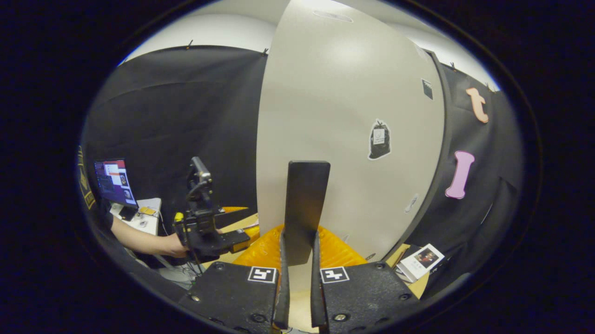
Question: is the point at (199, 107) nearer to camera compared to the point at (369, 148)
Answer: No.

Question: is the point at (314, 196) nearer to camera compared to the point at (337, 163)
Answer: Yes.

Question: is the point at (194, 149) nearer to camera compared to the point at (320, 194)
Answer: No.

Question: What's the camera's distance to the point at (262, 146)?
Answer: 0.118 m.

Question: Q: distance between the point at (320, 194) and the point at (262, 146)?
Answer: 0.064 m.

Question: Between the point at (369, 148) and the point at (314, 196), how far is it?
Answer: 0.082 m.

